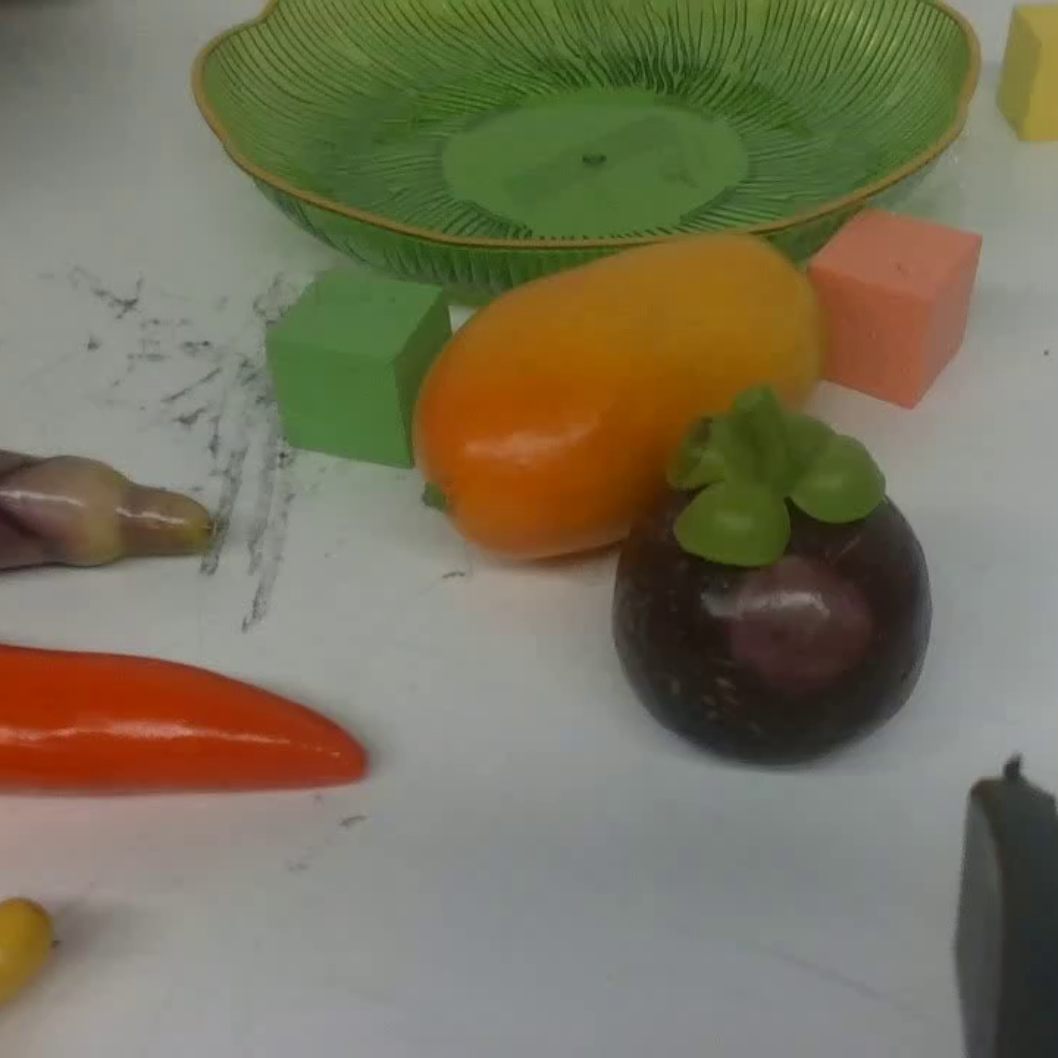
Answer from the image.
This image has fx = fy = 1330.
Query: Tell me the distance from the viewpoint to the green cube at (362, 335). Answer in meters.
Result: Maybe 0.328 meters.
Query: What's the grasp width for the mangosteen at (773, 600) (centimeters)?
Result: Around 6.0 centimeters, I'd say.
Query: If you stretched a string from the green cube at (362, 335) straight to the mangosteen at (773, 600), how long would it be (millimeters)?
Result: approx 142 millimeters
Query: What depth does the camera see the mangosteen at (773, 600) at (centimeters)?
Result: Approximately 23.8 centimeters.
